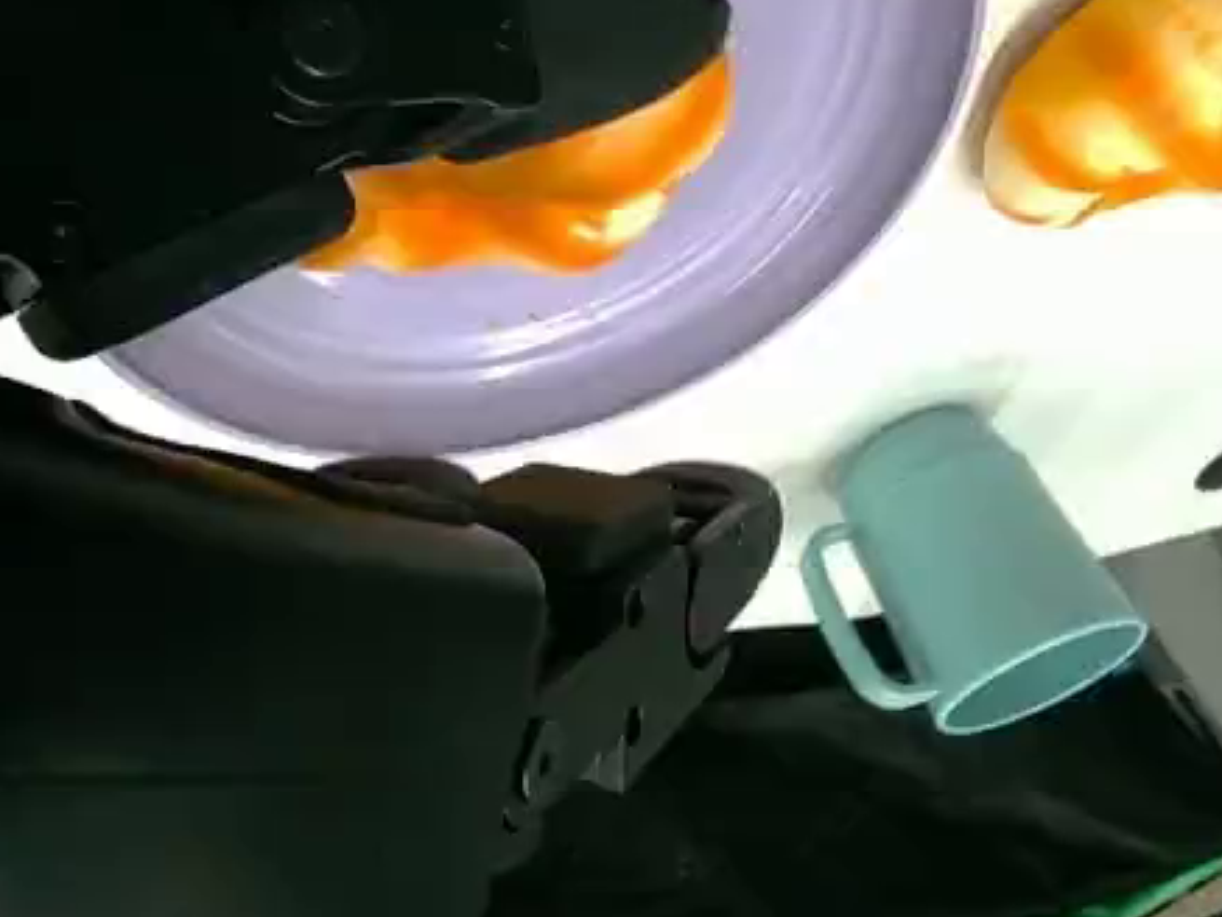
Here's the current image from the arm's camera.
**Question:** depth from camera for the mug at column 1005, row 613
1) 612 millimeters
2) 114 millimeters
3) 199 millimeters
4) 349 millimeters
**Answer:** 4

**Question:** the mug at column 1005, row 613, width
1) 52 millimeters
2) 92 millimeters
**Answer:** 2

